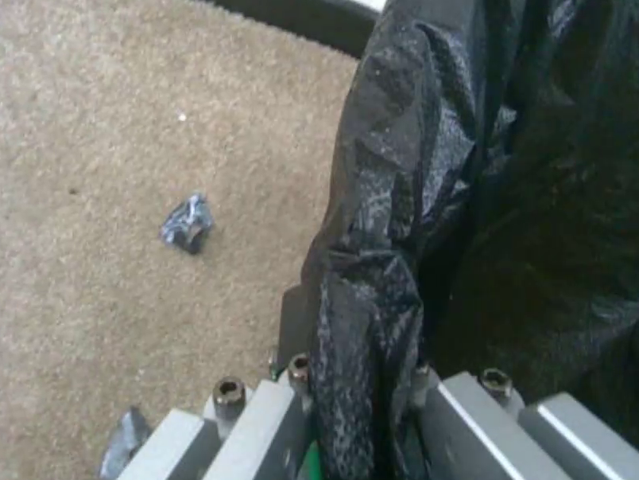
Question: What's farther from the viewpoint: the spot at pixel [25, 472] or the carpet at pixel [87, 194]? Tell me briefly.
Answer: The carpet at pixel [87, 194] is more distant.

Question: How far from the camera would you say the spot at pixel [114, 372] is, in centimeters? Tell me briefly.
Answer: 30.4 centimetres or so.

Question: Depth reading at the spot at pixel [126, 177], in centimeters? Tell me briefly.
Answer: Roughly 34.8 centimetres.

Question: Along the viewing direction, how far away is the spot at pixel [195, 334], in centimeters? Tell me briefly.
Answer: 33.2 centimetres or so.

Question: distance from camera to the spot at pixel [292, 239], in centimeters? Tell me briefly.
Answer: That's 38.4 centimetres.

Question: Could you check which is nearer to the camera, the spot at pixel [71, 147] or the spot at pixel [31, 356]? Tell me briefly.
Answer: Looks like the spot at pixel [31, 356].

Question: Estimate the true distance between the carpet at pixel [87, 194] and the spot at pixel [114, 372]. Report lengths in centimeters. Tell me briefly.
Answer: Straight line: 12.1 centimetres.

